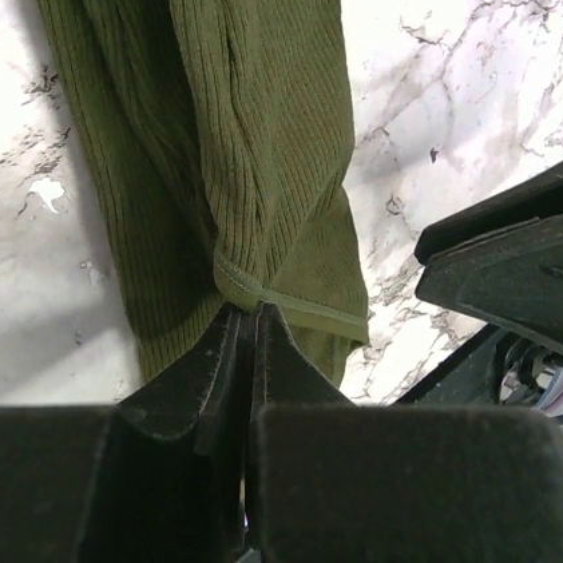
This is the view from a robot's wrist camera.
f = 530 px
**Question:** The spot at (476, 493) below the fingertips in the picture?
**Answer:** Yes.

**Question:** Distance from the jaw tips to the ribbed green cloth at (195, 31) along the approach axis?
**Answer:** The ribbed green cloth at (195, 31): 3.3 cm.

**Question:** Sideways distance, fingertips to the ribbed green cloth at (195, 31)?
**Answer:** Roughly 1.2 cm left.

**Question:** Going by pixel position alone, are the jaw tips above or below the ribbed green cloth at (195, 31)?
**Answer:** The jaw tips appear below the ribbed green cloth at (195, 31) in the shot.

